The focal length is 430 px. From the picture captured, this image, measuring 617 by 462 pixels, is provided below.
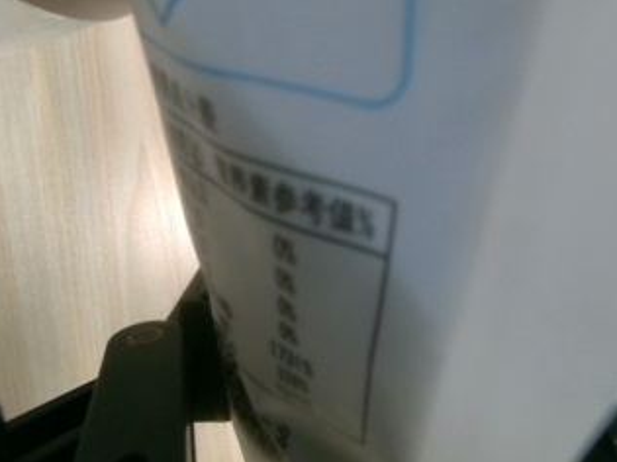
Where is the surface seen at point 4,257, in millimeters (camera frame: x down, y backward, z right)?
(8, -129, -91)

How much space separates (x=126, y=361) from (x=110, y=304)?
0.358 feet

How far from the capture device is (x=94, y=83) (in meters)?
0.171

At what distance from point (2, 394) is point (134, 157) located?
10.4 centimetres

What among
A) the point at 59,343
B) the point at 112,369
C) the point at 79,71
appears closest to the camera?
the point at 112,369

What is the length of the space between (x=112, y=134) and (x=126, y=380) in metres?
0.140

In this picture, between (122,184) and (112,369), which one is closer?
(112,369)

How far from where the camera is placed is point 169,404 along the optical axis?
6.0 centimetres

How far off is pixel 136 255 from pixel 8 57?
0.083 metres

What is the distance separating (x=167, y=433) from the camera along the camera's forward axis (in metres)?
0.056

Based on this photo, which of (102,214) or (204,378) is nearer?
(204,378)

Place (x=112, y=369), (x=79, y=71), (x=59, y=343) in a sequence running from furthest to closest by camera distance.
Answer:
(x=79, y=71), (x=59, y=343), (x=112, y=369)

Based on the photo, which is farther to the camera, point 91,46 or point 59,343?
point 91,46

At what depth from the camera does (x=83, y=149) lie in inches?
6.37

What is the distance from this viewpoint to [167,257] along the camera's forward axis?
0.202m

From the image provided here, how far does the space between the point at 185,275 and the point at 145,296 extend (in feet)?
0.102

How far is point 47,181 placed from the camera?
146 millimetres

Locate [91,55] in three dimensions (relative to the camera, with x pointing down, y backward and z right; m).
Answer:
(-0.070, -0.171, -0.087)

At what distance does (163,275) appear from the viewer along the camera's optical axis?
19.8 centimetres

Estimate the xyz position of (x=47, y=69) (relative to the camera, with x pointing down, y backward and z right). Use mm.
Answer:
(-57, -151, -92)

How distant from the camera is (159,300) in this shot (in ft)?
0.635

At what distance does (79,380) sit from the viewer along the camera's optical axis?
0.148 metres

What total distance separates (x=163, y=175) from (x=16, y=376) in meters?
0.107
